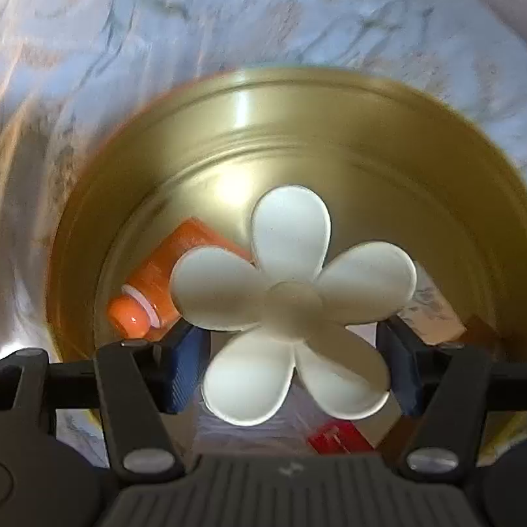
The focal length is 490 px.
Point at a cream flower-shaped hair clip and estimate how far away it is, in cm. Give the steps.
Location: (291, 308)
Edges: (180, 311), (411, 296)
Apparent size = sqrt((411 - 180)**2 + (311 - 296)**2) = 231 px
True size ~ 6.5 cm
Distance = focal length * true size / apparent size = 490 * 6.5 / 231 = 13.8 cm
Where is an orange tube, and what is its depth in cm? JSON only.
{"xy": [142, 314], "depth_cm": 26.1}
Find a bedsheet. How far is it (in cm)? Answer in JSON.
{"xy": [34, 23], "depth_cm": 43.7}
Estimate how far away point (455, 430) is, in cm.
6.7
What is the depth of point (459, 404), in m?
0.07
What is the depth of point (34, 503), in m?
0.05
